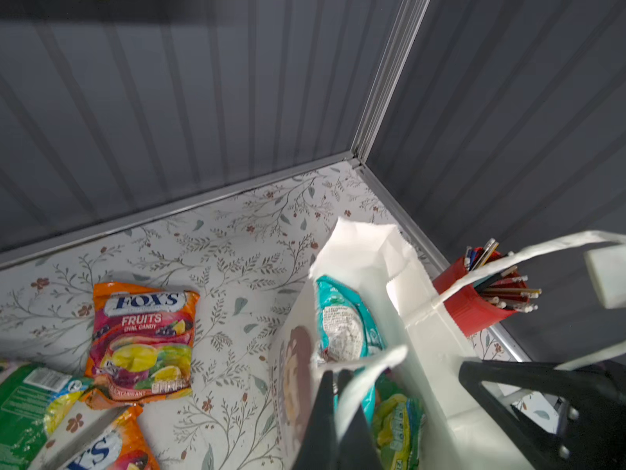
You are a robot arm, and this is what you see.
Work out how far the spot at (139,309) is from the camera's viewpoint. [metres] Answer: 0.381 m
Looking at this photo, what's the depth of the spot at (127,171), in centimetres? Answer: 45.5 cm
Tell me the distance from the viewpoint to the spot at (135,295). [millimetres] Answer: 395 mm
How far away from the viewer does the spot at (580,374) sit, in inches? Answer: 5.5 in
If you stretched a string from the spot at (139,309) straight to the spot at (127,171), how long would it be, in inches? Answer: 8.4 in
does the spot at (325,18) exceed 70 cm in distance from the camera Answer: Nope
